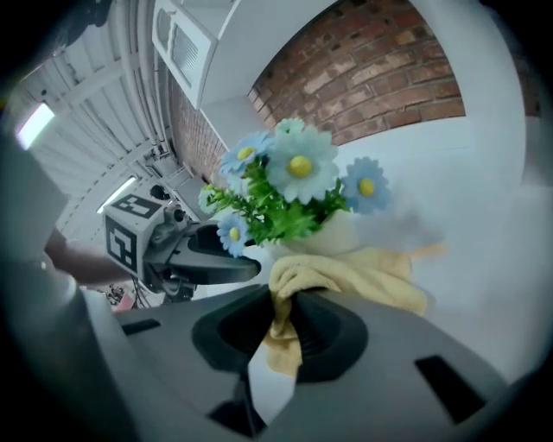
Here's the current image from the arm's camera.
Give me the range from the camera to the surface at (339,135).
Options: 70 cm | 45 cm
45 cm
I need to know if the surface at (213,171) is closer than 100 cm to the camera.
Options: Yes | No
No
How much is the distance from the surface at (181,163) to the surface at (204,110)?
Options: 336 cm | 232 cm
336 cm
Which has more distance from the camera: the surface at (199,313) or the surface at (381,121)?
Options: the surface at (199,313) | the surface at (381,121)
the surface at (381,121)
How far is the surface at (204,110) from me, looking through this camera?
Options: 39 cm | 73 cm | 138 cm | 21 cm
39 cm
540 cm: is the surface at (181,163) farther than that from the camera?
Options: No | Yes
No
